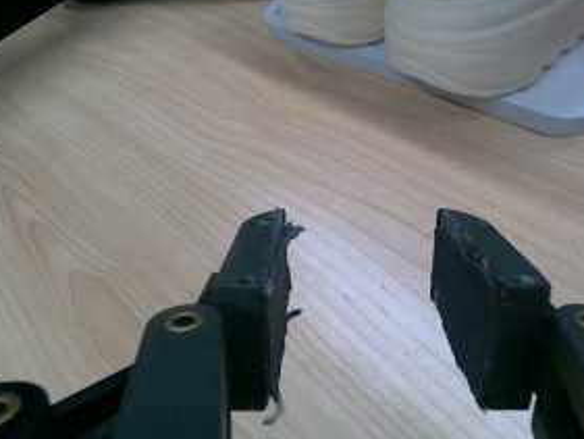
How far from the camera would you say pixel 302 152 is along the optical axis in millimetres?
257

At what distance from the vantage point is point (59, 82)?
380 millimetres

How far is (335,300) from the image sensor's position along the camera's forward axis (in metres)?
0.20

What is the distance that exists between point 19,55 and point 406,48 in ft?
1.23

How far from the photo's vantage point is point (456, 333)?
0.09 m

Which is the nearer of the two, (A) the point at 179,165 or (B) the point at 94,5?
(A) the point at 179,165

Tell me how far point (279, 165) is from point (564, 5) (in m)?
0.16

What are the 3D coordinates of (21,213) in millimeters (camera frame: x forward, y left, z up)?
(295, 169, 4)

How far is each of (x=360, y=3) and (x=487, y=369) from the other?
0.24 metres

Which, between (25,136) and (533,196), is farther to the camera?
(25,136)

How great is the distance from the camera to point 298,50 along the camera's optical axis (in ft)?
1.04

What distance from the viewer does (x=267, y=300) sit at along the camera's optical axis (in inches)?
2.99

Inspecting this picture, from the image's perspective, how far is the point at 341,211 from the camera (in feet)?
0.74

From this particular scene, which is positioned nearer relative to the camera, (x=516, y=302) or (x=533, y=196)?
(x=516, y=302)

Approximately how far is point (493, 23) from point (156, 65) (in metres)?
0.25

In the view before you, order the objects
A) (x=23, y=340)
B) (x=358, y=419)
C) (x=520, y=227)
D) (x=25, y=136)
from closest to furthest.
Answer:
(x=358, y=419) → (x=520, y=227) → (x=23, y=340) → (x=25, y=136)

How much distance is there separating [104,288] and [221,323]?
190 millimetres

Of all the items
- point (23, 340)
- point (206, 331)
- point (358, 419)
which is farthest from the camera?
point (23, 340)

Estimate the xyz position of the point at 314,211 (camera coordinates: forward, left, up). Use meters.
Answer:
(0.231, -0.012, 0.004)

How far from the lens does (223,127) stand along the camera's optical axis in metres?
0.29

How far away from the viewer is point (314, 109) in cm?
27.6

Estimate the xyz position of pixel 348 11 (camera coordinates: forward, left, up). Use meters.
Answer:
(0.261, -0.033, 0.121)

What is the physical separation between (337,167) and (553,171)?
0.11m
